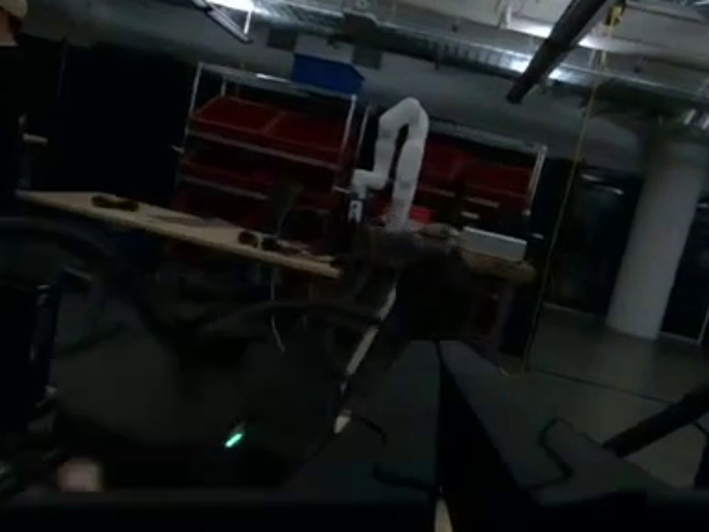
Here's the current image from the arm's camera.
the spot at [496, 92] z-depth = 15.6 feet
farther from camera (the spot at [312, 194] vs the spot at [595, 83]) = the spot at [595, 83]
the spot at [450, 89] distance from lens = 15.7 feet
